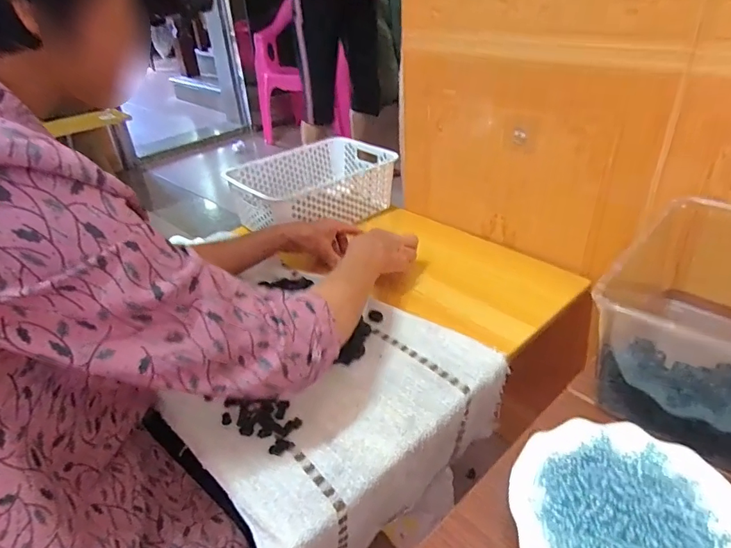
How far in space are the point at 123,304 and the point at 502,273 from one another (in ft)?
2.48

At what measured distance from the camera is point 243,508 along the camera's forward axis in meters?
0.47

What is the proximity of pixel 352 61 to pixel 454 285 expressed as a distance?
4.265 ft

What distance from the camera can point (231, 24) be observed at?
252.5 cm

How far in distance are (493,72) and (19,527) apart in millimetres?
795

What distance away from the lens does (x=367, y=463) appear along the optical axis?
0.50 meters

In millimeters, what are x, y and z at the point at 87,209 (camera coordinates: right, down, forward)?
(-196, -46, 339)

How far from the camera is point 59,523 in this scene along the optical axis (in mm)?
405

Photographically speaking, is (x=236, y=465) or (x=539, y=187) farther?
(x=539, y=187)

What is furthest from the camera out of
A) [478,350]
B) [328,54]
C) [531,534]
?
[328,54]

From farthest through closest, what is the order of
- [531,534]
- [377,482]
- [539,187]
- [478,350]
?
[539,187], [478,350], [377,482], [531,534]

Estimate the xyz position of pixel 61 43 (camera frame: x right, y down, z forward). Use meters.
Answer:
(-0.269, -0.204, 0.425)

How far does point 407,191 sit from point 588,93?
1.274ft

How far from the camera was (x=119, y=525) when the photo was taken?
0.48m

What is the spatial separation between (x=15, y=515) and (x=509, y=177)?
766mm

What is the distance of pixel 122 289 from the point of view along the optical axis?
0.35 m

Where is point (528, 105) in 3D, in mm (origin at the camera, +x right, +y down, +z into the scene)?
(249, -256, 733)

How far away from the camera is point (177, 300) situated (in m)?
0.39

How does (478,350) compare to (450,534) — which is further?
(478,350)

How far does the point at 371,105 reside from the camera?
2.05m

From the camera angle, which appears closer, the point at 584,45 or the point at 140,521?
the point at 140,521

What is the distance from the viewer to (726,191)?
1.916ft

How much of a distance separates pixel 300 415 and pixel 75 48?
1.415ft
